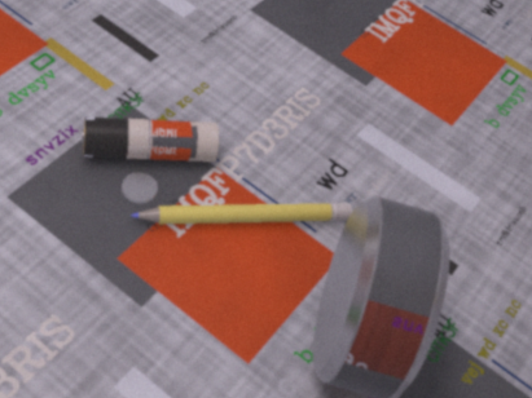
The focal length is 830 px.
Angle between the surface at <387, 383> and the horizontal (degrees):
85 degrees
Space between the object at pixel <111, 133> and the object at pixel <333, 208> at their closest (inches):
1.1 in
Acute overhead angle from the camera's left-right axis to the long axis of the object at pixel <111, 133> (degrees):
7 degrees
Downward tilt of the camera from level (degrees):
52 degrees
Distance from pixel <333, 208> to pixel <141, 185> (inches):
4.0 in
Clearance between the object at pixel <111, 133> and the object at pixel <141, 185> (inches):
0.3 in
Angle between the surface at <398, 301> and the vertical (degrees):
58 degrees
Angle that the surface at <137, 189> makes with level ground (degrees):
0 degrees
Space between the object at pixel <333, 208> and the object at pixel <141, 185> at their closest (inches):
0.3 in
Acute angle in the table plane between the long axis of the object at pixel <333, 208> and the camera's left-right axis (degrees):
10 degrees
